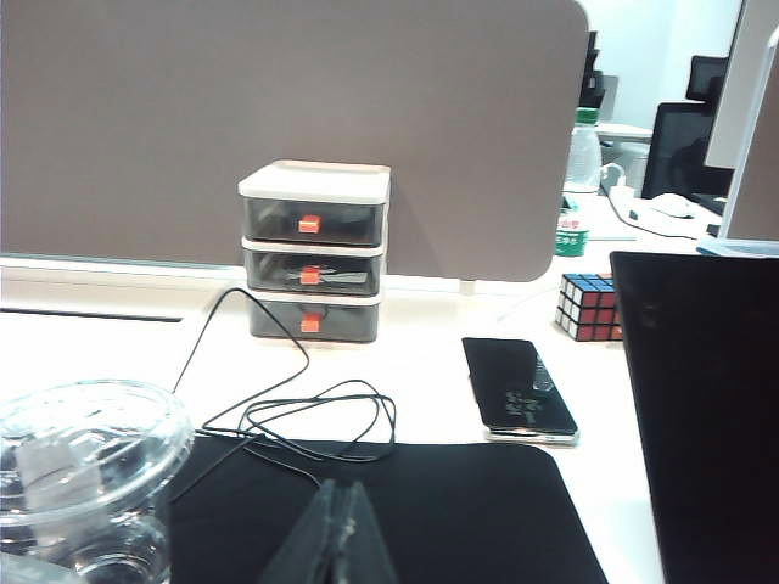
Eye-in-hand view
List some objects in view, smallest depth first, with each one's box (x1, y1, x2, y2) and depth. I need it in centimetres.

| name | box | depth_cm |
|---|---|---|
| clear plastic cup | [0, 380, 194, 584] | 21.7 |
| black laptop | [611, 252, 779, 584] | 34.0 |
| black mouse pad | [170, 438, 606, 584] | 34.8 |
| black cable | [170, 287, 397, 502] | 42.0 |
| black smartphone | [463, 337, 578, 445] | 47.4 |
| small drawer organizer | [239, 161, 391, 342] | 52.2 |
| rubik's cube | [555, 274, 622, 341] | 60.0 |
| gray desk divider | [1, 0, 587, 280] | 62.3 |
| clear plastic bottle | [564, 107, 603, 198] | 80.0 |
| white computer mouse | [650, 193, 695, 218] | 120.8 |
| black office chair | [641, 56, 733, 213] | 204.2 |

